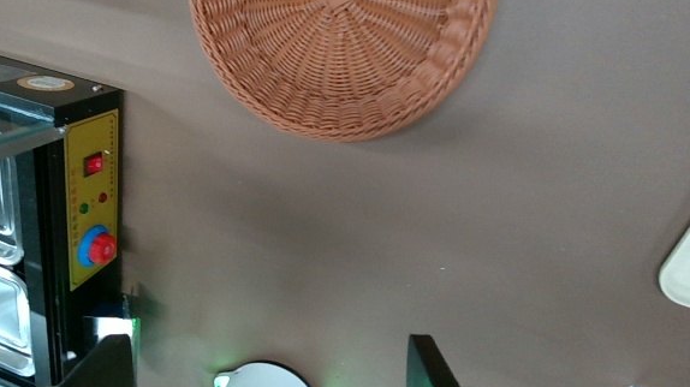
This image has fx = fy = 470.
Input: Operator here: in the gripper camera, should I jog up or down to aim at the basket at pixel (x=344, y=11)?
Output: up
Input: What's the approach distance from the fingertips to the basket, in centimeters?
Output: approximately 35.2 centimetres
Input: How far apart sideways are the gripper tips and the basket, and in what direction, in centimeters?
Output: right 5.1 centimetres
